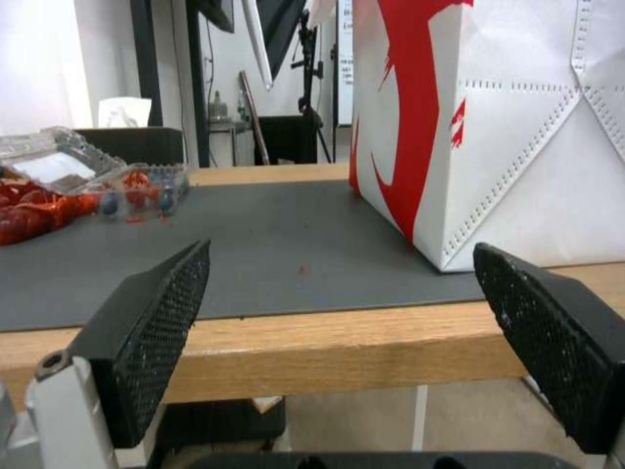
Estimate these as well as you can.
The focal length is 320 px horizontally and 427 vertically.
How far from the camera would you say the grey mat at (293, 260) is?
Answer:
0.265 m
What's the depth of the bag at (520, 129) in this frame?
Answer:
0.212 m
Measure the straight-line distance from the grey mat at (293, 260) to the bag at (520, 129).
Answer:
0.179 m
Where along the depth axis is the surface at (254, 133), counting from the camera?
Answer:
2.589 m
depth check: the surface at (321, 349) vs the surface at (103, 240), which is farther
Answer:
the surface at (103, 240)
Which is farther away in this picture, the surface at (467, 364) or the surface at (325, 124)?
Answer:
the surface at (325, 124)
